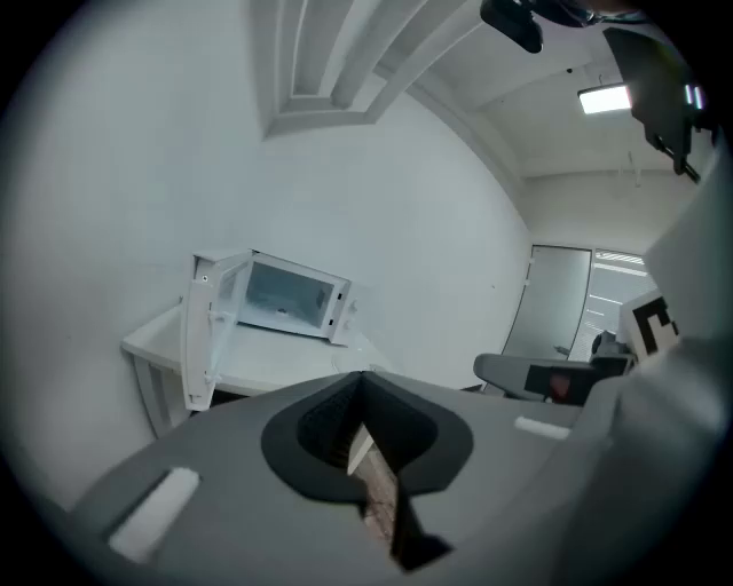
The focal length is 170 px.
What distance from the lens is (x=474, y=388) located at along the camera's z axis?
2208mm

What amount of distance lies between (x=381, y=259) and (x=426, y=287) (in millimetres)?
463

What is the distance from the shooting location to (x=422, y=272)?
48.58 inches

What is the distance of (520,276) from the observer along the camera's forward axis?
6.956 feet

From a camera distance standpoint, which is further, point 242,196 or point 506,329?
point 506,329

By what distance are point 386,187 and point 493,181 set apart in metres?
1.444

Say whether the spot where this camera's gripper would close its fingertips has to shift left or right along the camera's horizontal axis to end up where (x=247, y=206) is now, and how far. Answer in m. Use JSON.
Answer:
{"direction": "left", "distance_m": 0.582}

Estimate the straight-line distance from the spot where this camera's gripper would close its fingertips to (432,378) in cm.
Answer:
186.0

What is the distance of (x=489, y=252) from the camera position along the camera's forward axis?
62.61 inches

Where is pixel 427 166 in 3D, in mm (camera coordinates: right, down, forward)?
(455, -917, 1059)

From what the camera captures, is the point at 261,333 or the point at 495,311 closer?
the point at 261,333

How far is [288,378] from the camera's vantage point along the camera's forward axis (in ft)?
1.284

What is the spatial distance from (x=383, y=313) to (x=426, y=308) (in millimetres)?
409

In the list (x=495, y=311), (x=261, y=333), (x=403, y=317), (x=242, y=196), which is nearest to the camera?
(x=261, y=333)

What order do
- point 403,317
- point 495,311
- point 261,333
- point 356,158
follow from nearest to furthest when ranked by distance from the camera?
point 261,333 < point 356,158 < point 403,317 < point 495,311

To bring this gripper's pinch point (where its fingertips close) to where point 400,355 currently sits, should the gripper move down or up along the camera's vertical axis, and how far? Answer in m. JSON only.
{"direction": "down", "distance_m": 0.460}

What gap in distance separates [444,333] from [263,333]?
150.1 cm

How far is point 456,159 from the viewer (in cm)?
116.0

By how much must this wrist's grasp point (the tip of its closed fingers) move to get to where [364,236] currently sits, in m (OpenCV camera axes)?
(-0.012, -0.381, 0.880)

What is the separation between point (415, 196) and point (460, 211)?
52.0cm

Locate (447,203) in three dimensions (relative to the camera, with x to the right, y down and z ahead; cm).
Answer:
(64.6, -70.2, 120.3)

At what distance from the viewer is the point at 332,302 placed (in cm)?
62.1

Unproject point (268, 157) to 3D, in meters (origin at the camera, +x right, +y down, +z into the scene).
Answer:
(-0.492, -0.685, 0.677)

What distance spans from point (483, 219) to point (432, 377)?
1689 mm

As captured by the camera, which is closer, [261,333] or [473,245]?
[261,333]

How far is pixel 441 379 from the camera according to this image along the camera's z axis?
170.9cm

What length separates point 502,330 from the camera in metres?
2.166
